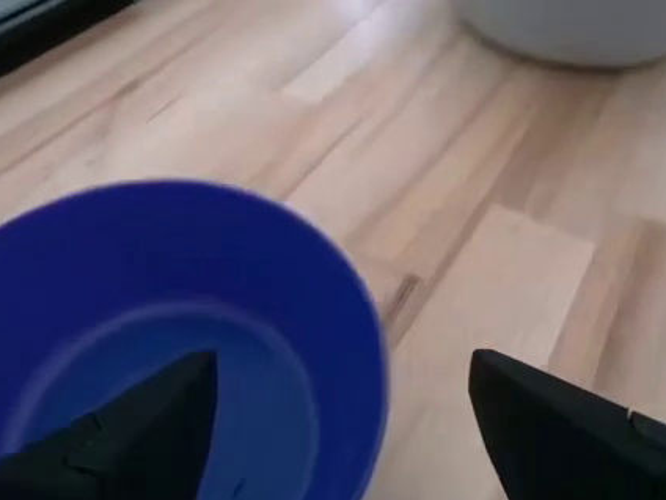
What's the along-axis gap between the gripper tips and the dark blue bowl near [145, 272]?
That'd be 5.5 cm.

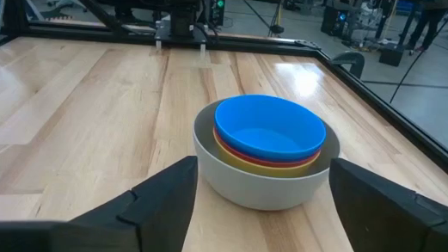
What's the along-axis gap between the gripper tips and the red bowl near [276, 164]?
That'd be 12.4 cm.

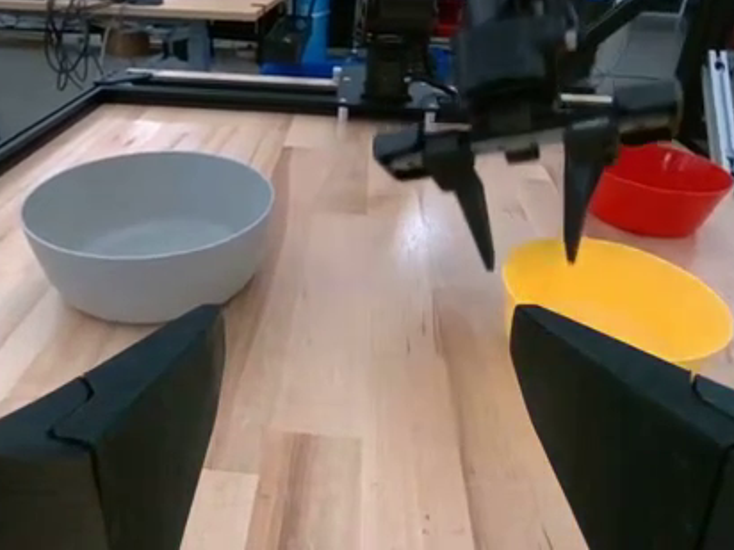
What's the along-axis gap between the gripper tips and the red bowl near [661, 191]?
That'd be 34.5 cm.

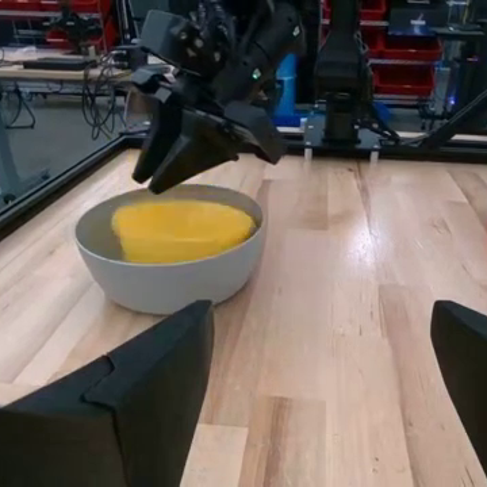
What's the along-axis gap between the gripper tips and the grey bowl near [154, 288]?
That'd be 19.5 cm.

